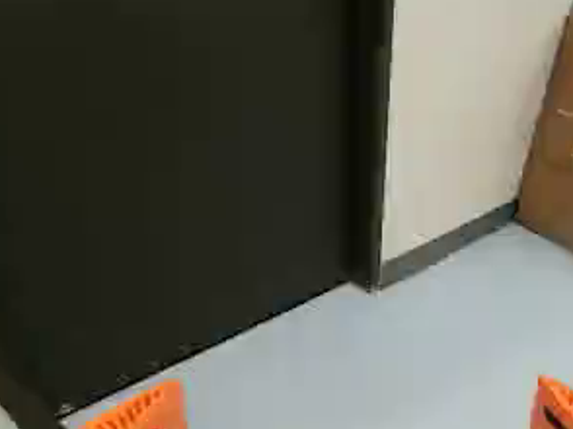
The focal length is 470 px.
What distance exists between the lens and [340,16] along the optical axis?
3.405 ft

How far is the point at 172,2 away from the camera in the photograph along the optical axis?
2.872ft

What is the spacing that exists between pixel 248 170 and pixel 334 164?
0.776 ft

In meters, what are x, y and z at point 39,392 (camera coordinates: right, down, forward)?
(-0.508, 0.372, 0.996)

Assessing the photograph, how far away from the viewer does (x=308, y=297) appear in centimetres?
133.0

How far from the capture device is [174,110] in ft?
3.094

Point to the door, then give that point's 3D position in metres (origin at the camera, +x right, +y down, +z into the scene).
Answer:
[102,88], at (-0.304, -0.205, 0.872)

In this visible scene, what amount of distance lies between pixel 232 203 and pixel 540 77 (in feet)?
3.230

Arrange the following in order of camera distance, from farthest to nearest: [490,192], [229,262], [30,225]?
[490,192]
[229,262]
[30,225]

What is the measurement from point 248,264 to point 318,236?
210mm

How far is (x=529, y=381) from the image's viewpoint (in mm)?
1015

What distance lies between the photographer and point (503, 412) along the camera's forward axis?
0.950 meters

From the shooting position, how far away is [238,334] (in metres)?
1.232

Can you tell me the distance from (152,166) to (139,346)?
0.427m

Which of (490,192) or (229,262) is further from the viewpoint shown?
(490,192)

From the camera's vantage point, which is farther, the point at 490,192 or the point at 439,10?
the point at 490,192

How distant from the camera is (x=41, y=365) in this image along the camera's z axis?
997mm

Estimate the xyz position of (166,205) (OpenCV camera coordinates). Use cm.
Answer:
(-24.0, -1.4, 100.8)
